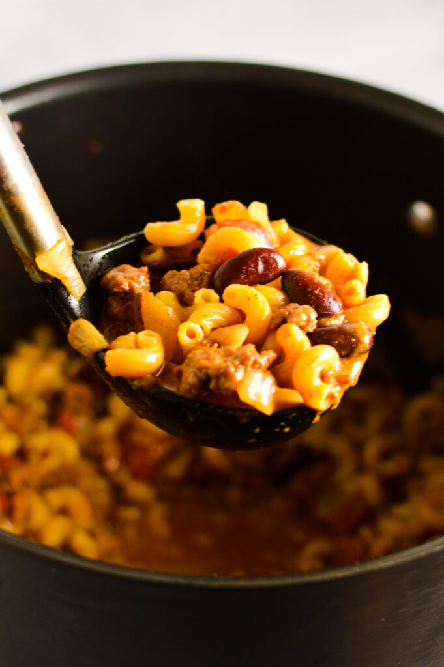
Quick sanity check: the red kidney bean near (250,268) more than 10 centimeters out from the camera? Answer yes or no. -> yes
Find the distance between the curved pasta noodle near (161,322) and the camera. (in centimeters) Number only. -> 27.4
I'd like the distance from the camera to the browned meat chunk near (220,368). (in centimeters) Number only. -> 25.1
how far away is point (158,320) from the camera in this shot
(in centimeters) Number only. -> 27.5
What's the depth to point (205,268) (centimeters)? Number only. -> 28.6
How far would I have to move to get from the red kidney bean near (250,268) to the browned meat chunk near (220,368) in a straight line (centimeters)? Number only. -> 3.4
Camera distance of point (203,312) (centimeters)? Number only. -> 26.9
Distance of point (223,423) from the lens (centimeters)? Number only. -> 26.2
